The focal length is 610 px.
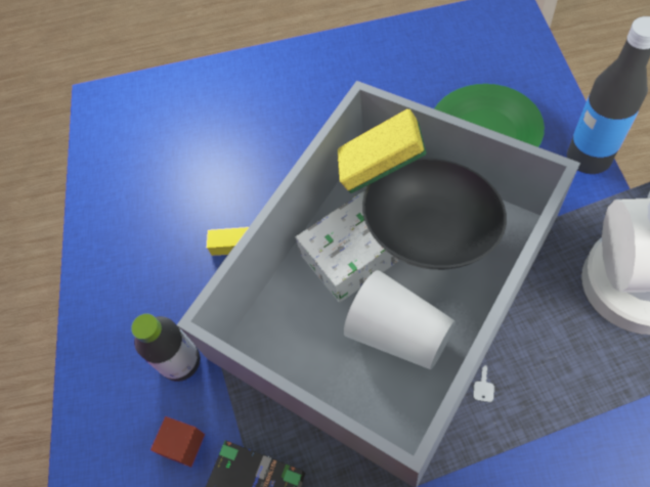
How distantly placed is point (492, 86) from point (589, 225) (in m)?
0.254

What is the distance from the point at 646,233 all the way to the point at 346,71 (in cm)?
53.7

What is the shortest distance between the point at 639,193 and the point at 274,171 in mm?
502

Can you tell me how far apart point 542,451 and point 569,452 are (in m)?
0.029

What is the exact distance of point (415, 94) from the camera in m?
0.952

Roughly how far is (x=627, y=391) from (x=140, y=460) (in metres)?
0.575

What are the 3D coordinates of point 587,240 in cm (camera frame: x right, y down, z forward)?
(33.8, -0.3, 80.1)

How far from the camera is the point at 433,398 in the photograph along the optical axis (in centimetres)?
72.4

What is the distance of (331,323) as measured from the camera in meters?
0.783

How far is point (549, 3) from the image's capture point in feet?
6.315

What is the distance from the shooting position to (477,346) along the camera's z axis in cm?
62.9

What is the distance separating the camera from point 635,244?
63.1 cm

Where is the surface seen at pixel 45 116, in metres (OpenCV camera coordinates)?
(-0.991, -0.452, 2.125)

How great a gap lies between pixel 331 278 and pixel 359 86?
0.864 feet

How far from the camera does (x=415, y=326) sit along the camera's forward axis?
2.250 ft

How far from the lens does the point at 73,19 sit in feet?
7.734

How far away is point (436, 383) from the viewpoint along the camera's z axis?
732 millimetres

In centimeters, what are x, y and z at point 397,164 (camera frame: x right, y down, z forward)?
(8.7, -9.5, 73.2)
